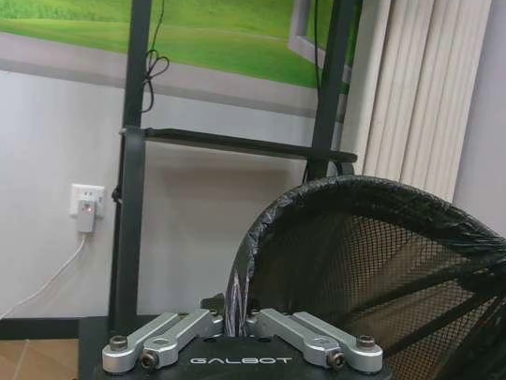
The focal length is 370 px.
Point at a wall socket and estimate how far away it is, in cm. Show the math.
Position in the image: (93, 193)
Endpoints: (70, 200), (105, 201)
Apparent span = sqrt((105 - 70)^2 + (201 - 200)^2) = 35 px
Real span: about 8.8 cm
Distance from the camera = focal length * real span / apparent span = 370 * 8.8 / 35 = 93.0 cm
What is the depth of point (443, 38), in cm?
101.7
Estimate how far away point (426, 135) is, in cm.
106.2
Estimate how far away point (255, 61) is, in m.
1.034
